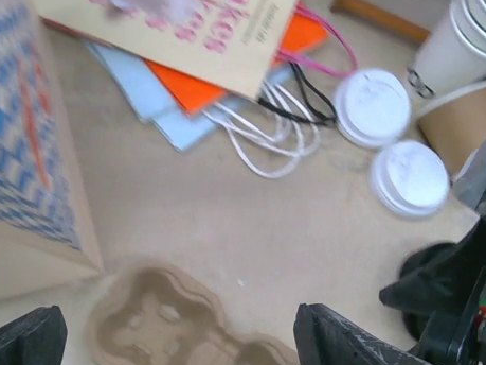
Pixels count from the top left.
The white sip lid @ (372, 103) measures 8.7 centimeters across.
From where the picture was taken, the white sip lid @ (372, 103) is about 50.7 centimeters away.
